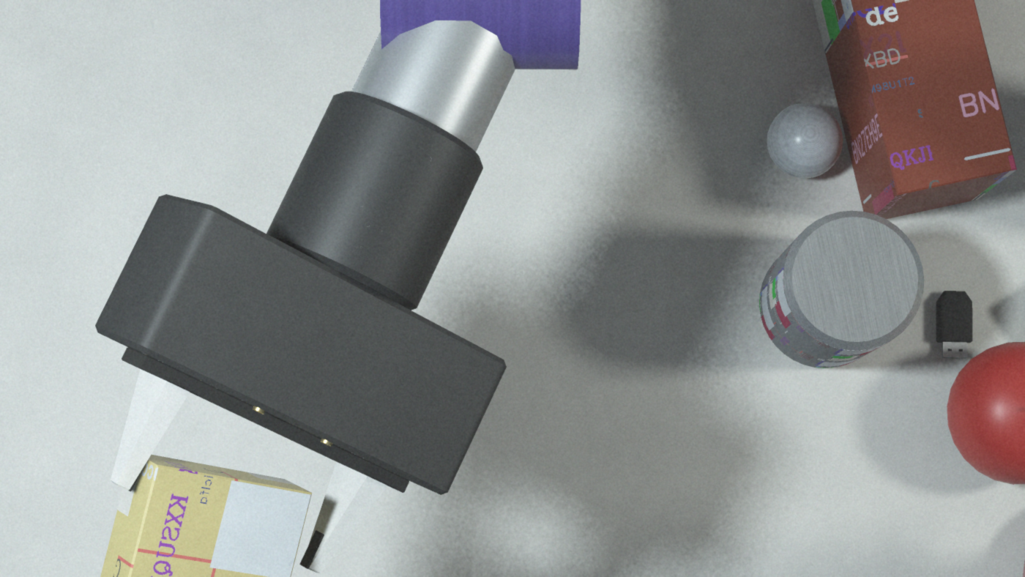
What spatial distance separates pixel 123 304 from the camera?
84.1 centimetres

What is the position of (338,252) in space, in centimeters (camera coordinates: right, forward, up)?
(-7.0, 84.6, 1.4)

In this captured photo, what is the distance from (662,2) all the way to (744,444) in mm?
262

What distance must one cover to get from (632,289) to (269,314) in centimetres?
40.5

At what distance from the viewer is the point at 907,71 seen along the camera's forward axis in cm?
112.4

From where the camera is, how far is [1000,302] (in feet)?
3.95

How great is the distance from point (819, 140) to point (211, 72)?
35.3 centimetres

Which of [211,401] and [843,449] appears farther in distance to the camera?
[843,449]

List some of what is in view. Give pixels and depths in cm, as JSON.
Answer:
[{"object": "plug", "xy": [954, 323], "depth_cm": 119.2}]

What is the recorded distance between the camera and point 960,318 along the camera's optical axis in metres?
1.19

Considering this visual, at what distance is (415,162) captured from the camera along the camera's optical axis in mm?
852

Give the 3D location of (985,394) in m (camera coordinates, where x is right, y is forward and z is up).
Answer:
(0.256, 1.132, -0.057)

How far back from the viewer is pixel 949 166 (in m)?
1.12

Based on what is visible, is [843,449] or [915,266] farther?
[843,449]

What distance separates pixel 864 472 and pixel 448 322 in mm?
252

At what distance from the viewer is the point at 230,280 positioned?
82.4cm

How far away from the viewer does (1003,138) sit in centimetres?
111.9

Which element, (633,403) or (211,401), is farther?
(633,403)
